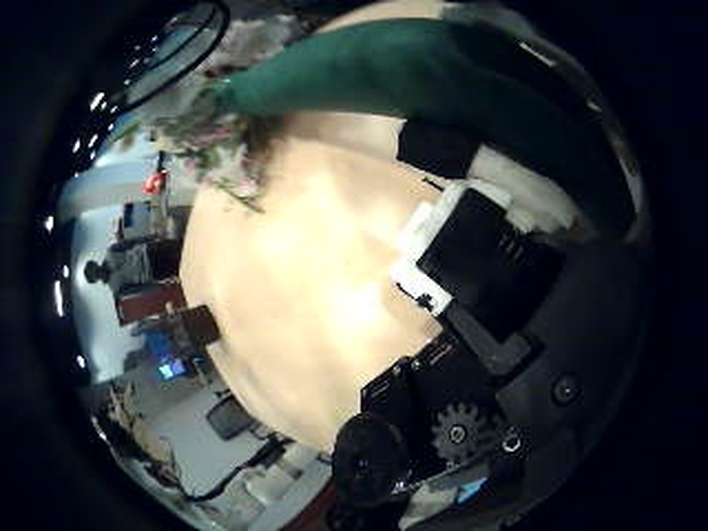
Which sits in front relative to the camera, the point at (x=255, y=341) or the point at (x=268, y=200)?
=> The point at (x=268, y=200).
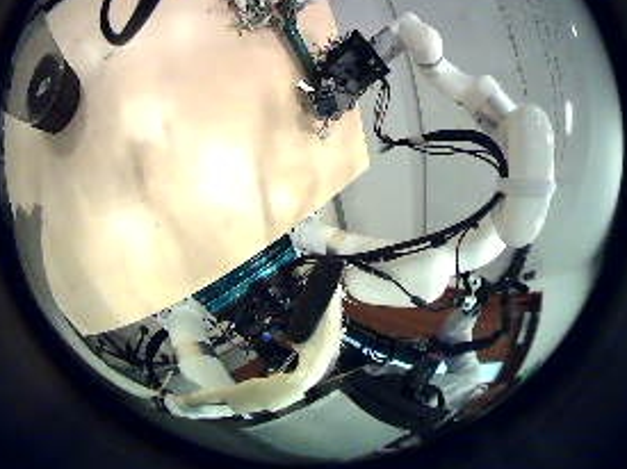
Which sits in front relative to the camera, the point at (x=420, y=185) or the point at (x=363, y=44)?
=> The point at (x=363, y=44).
